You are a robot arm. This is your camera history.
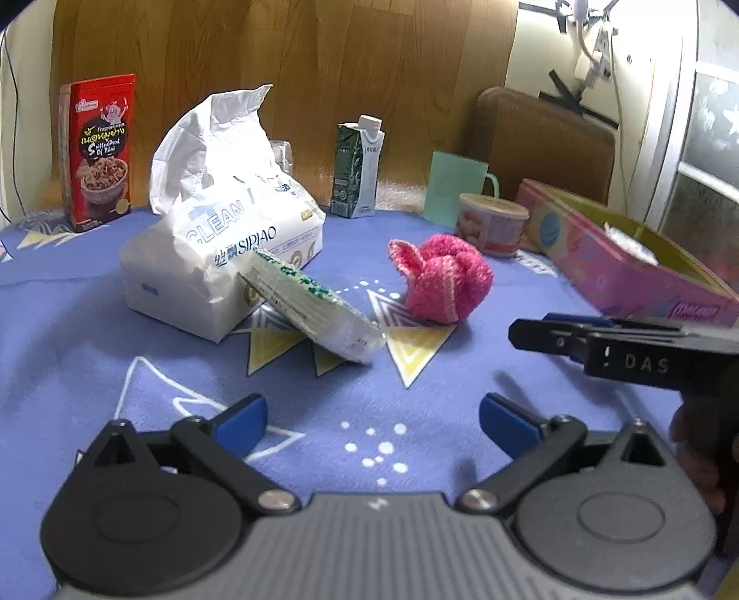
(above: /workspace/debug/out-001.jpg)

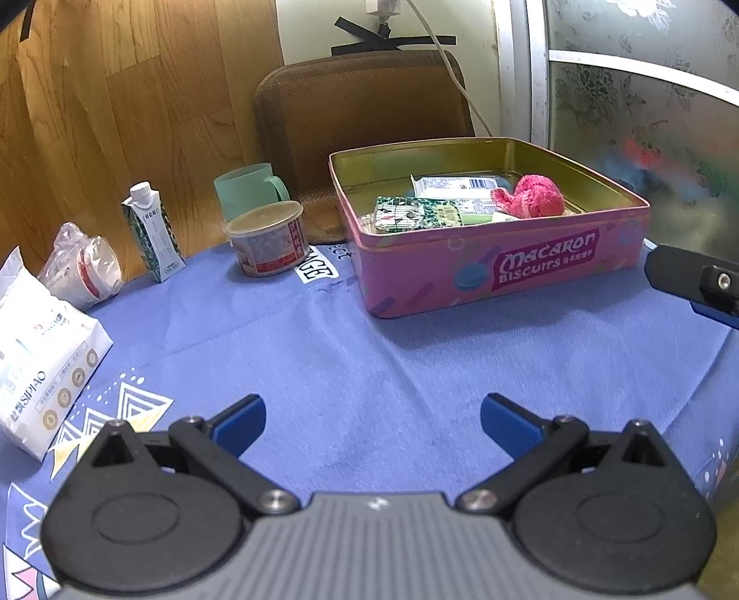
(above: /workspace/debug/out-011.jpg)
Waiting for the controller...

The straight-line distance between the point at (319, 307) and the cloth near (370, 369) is 0.080 m.
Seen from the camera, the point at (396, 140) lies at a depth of 0.503 m.
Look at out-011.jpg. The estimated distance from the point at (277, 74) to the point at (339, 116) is 0.117 m.
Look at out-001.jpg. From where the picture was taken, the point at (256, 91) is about 0.203 m away.
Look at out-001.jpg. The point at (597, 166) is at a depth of 0.529 m.
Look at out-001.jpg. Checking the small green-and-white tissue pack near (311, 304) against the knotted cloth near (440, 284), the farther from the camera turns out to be the knotted cloth.
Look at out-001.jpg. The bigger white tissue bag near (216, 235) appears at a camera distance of 0.176 m.
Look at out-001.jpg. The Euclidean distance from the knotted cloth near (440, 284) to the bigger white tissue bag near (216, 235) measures 0.136 m.
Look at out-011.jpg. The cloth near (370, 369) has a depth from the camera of 0.224 m.
